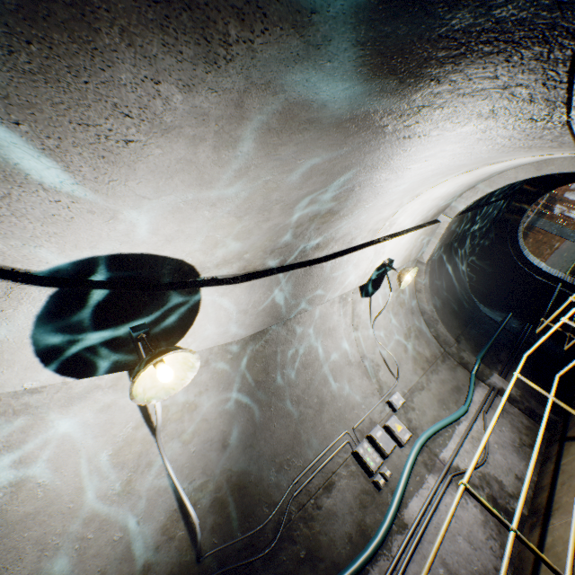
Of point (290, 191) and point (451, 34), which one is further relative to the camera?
point (290, 191)

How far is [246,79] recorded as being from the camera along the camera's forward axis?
0.91 metres

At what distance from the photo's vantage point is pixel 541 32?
624 millimetres

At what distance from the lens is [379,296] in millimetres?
5758

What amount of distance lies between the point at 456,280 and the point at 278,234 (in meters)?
7.79

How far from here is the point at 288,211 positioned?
2.26 meters

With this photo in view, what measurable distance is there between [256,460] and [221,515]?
676 mm

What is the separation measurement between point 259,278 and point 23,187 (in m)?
1.88

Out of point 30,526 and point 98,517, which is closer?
point 30,526

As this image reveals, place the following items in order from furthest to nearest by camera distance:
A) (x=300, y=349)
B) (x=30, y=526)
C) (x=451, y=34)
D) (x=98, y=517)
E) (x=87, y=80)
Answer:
(x=300, y=349)
(x=98, y=517)
(x=30, y=526)
(x=87, y=80)
(x=451, y=34)

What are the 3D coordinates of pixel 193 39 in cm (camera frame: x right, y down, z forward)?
(-26, -68, 79)

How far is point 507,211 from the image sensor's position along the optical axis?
421 inches

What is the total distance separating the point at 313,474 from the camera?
3.84 meters

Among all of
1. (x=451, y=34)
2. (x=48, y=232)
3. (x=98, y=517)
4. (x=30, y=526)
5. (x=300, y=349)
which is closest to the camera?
(x=451, y=34)

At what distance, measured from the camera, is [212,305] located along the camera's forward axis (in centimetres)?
262

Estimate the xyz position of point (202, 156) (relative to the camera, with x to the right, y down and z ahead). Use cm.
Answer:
(-38, -59, 130)

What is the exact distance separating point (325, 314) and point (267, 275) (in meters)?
1.94

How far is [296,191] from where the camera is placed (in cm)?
193

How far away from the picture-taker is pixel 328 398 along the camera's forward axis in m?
4.63

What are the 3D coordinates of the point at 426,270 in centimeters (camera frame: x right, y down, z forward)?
(319, -38, 660)

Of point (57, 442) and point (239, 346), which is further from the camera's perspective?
point (239, 346)

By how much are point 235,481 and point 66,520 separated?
1.65 m

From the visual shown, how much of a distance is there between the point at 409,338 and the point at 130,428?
5534mm
